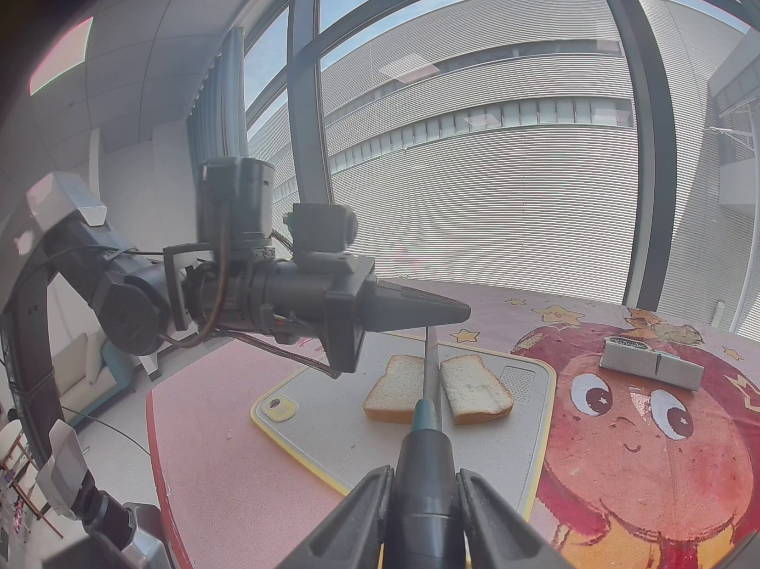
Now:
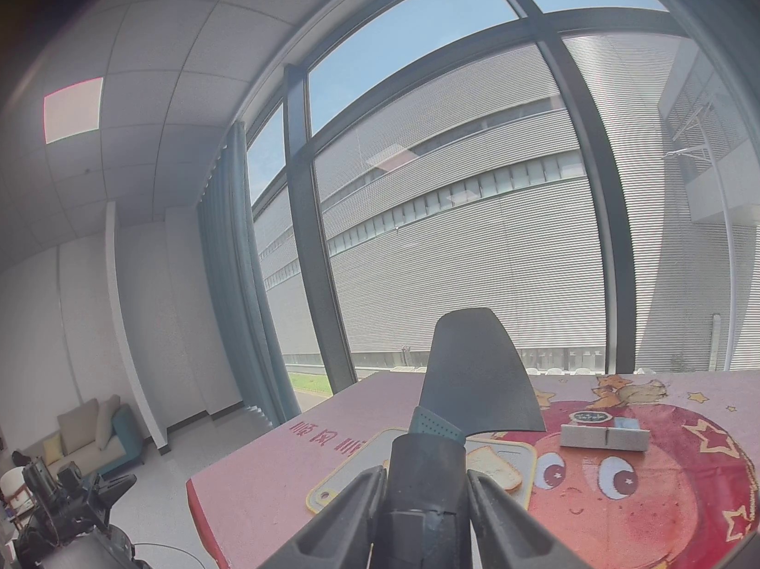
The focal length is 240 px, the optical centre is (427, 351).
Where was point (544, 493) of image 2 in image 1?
[589, 421]
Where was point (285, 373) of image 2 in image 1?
hidden
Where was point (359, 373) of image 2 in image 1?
hidden
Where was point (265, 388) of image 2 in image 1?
hidden
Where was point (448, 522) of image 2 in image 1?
on the gripper
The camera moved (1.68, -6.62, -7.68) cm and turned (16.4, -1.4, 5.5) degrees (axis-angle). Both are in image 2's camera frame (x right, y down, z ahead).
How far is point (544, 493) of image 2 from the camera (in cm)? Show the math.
Same point in image 1: (589, 421)
Lens distortion: too large to triangulate
Depth by eye ≈ 21.9 cm
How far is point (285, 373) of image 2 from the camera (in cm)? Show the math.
Same point in image 1: hidden, so can't triangulate
Depth by eye ≈ 170.8 cm
